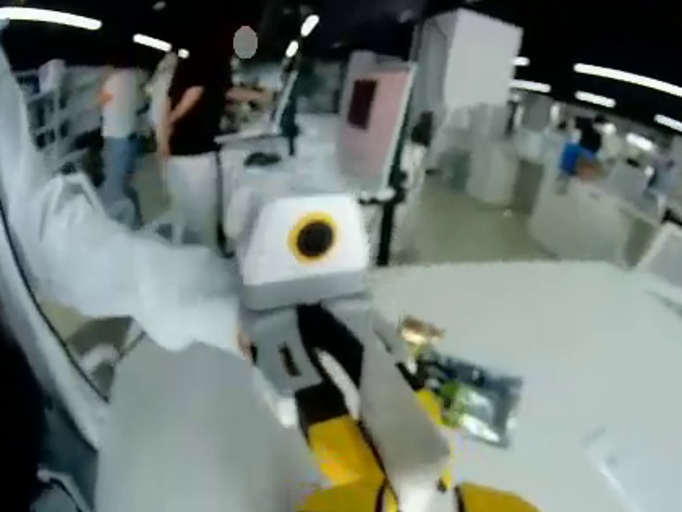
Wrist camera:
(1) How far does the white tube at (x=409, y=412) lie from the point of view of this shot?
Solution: 10.4 cm
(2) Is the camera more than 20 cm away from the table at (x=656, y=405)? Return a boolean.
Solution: True
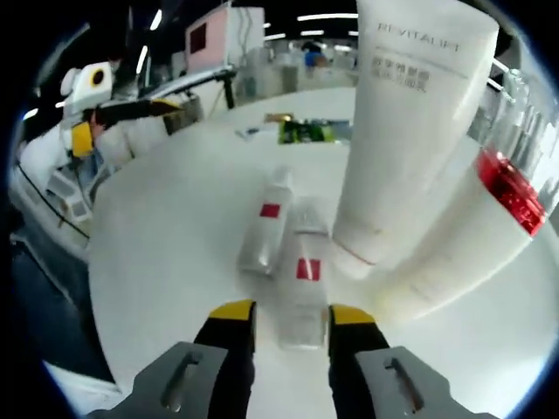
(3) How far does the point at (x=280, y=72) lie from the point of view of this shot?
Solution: 259.9 cm
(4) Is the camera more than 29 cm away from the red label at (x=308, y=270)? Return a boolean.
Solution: False
